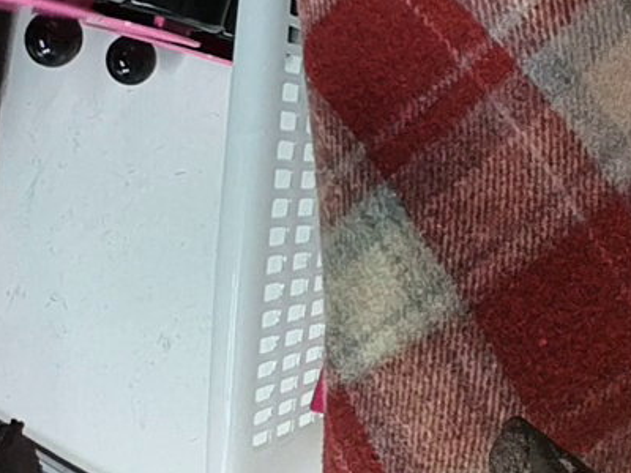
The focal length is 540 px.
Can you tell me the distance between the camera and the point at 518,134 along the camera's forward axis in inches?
5.18

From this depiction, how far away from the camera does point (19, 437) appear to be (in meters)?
0.088

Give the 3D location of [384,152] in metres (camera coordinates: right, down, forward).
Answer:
(0.019, -0.023, 0.147)

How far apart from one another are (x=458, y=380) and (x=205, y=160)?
0.224 m

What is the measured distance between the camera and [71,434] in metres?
0.405

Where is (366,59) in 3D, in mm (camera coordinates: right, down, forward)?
(15, -50, 148)

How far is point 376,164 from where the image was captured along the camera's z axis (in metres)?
0.148

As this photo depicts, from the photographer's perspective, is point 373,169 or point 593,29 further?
point 373,169

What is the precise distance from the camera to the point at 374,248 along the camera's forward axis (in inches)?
5.80

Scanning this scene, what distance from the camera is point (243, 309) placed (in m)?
0.189

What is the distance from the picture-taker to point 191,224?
12.79 inches

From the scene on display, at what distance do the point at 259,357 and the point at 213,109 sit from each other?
0.168 metres

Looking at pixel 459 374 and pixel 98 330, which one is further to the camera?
pixel 98 330

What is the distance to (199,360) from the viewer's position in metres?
0.333

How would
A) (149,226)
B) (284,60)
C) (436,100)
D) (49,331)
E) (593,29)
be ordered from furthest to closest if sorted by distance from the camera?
1. (49,331)
2. (149,226)
3. (284,60)
4. (436,100)
5. (593,29)

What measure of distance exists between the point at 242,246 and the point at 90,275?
0.235 metres

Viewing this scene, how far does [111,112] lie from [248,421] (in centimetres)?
24.5

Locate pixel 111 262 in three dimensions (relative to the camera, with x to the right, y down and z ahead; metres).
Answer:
(-0.143, 0.020, 0.361)

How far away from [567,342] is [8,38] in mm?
476

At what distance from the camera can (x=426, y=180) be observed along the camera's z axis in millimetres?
142

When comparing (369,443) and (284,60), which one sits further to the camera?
(284,60)

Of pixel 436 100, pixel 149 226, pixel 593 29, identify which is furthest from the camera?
pixel 149 226

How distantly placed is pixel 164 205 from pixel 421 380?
9.35 inches
